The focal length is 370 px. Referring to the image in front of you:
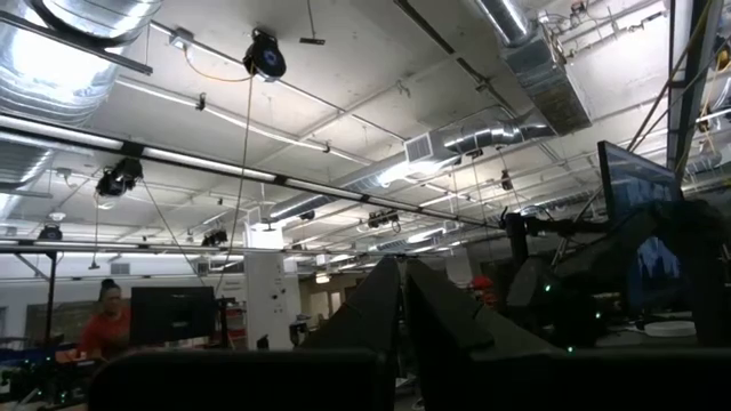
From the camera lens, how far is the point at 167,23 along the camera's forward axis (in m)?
2.12

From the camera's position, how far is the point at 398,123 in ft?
11.09

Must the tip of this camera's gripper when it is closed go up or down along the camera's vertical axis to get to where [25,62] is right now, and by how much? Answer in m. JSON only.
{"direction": "up", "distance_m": 0.712}

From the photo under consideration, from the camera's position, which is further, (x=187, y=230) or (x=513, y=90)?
(x=187, y=230)

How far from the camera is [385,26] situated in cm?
236.3

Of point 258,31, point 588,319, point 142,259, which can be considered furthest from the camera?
point 142,259

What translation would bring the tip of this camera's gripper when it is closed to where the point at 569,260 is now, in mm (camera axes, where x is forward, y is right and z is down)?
(411, 274, 54)

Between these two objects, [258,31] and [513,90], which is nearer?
[258,31]

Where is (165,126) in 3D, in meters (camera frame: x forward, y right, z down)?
(2.962, -1.644, -0.669)

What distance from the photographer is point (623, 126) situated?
12.323 feet

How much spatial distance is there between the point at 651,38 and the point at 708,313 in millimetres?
2944

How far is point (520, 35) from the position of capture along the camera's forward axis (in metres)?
2.07

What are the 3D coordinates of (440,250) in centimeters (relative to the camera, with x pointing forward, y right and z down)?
(456.2, 88.1, 51.2)

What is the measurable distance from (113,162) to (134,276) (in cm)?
177.8

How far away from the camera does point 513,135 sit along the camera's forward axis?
3.20 meters

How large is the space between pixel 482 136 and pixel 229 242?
3428 millimetres

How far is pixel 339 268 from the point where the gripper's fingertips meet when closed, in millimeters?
4571

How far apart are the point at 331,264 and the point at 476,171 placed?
210.6cm

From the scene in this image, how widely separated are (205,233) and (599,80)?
4629mm

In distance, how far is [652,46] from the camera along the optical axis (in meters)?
2.72

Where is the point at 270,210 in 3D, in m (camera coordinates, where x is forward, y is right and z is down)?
(4.637, -1.236, 0.020)

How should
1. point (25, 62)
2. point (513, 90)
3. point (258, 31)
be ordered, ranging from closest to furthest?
point (25, 62)
point (258, 31)
point (513, 90)

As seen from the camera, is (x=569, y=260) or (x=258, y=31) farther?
(x=258, y=31)

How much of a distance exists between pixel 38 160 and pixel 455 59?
295.5 centimetres

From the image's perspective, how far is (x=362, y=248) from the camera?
4.74 m

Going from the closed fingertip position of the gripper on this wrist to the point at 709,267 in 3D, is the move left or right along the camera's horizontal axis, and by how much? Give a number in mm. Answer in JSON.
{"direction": "right", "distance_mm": 514}

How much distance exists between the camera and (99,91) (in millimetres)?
1973
